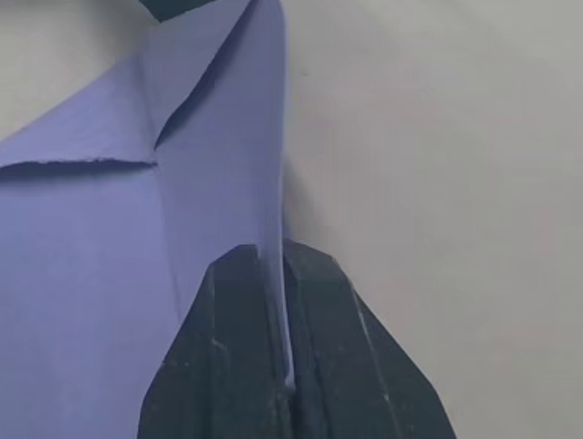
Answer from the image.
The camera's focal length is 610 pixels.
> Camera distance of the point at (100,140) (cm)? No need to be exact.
About 13 cm.
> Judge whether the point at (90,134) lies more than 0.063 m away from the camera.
Yes.
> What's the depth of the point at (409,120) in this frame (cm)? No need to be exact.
Maybe 15 cm.
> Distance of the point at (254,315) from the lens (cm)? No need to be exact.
Its depth is about 7 cm.
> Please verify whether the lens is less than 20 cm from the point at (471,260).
Yes.
